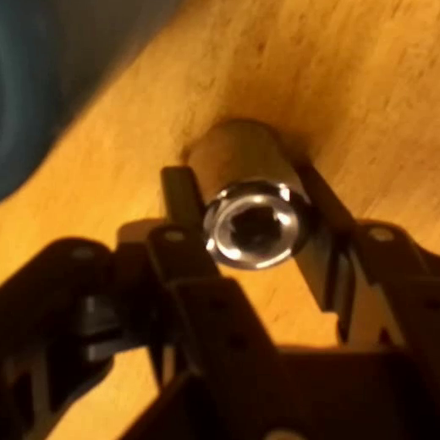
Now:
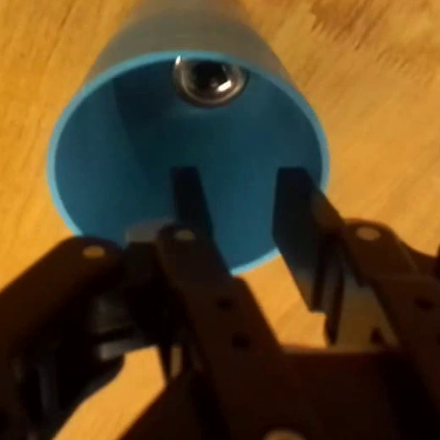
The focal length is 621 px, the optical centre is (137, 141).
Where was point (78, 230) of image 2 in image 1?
moved
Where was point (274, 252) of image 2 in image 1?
moved
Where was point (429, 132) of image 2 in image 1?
out of view
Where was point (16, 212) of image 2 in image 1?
out of view
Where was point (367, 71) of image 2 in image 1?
out of view
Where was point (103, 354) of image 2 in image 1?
on the gripper
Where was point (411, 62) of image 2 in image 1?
out of view
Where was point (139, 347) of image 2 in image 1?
on the gripper
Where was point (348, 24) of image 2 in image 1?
out of view
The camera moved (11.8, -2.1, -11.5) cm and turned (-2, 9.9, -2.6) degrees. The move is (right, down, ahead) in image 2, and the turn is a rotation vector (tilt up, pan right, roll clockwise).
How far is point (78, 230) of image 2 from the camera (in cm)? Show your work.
Match in image 1: it moved, so can't triangulate
Depth ≈ 18.3 cm
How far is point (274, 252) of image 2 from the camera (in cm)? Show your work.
Match in image 1: it moved, so can't triangulate
Depth ≈ 18.2 cm
